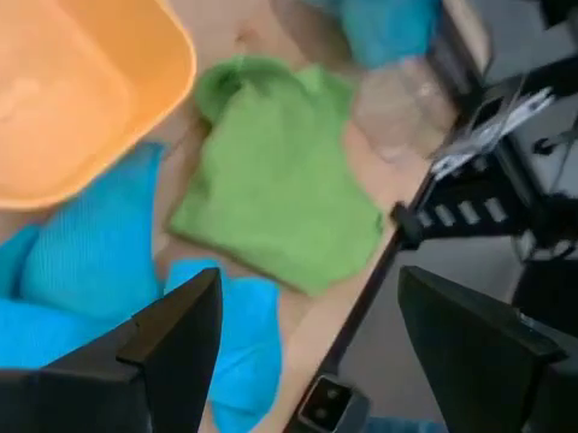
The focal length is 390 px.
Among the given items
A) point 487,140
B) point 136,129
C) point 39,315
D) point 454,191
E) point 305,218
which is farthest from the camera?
point 454,191

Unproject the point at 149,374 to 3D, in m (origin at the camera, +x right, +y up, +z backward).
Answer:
(-0.022, -0.025, -0.060)

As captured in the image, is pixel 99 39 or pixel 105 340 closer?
pixel 105 340

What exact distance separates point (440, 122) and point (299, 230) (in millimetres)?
310

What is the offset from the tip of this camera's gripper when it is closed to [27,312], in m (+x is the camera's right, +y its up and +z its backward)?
(-0.146, -0.031, -0.092)

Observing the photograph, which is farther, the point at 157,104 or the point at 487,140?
the point at 487,140

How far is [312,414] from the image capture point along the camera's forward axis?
0.329 m

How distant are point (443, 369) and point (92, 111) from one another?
27.1 centimetres

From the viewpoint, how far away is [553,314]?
2.076 meters

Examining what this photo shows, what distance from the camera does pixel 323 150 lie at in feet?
1.209

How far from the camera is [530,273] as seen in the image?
96.61 inches

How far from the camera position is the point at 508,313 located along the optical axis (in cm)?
7.5

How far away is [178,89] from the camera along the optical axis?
0.233 m

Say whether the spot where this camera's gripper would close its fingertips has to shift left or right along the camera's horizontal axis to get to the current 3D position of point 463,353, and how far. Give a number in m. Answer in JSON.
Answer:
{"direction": "right", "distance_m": 0.028}

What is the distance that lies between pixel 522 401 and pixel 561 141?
3.519 meters

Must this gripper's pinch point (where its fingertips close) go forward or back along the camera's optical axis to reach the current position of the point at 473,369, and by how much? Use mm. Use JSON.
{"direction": "back", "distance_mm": 36}

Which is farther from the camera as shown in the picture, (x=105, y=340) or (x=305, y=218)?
(x=305, y=218)

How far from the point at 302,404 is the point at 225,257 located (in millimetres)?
149

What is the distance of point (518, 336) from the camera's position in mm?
66

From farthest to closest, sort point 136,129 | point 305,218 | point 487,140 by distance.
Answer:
point 487,140 → point 305,218 → point 136,129

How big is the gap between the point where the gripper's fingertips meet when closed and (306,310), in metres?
0.266

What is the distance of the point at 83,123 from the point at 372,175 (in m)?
0.296

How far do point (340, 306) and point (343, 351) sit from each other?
0.150ft

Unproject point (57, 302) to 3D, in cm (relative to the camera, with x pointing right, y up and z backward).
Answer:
(-13.6, -5.0, -22.0)

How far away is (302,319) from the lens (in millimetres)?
362

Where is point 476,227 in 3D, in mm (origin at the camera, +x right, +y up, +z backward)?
(323, -20, -686)

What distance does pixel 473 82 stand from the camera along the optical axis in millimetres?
554
